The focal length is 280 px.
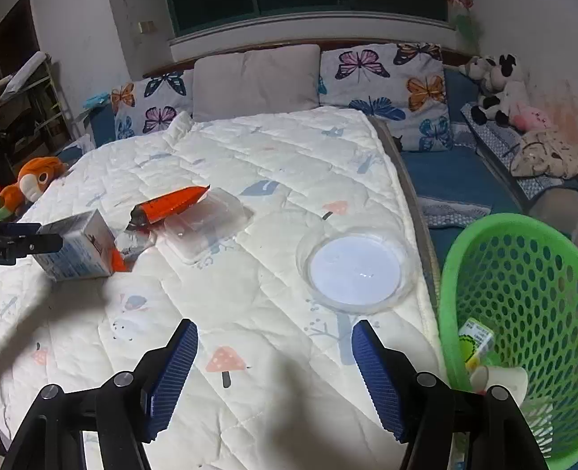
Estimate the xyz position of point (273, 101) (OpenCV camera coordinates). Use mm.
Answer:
(-58, -554, 1045)

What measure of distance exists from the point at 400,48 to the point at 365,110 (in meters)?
0.34

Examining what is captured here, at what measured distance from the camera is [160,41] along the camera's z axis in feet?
4.91

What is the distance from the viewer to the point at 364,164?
0.35 m

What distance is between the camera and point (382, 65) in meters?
0.91

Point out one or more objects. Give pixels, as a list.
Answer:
- orange plush toy [34,180]

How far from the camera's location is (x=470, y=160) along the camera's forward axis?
3.153 ft

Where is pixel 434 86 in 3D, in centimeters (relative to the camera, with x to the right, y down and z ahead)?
(61.9, -63.5, 92.2)

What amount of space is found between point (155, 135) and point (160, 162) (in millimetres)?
200

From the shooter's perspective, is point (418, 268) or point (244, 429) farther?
point (418, 268)

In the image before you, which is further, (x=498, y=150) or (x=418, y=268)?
(x=498, y=150)

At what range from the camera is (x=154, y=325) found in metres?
0.20

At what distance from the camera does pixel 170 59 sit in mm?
1662

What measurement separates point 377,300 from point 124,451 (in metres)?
0.19

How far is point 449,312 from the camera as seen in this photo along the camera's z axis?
17.1 cm

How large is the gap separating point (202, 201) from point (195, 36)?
6.631 feet

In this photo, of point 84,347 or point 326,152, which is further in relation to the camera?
point 326,152

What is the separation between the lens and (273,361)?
0.17m
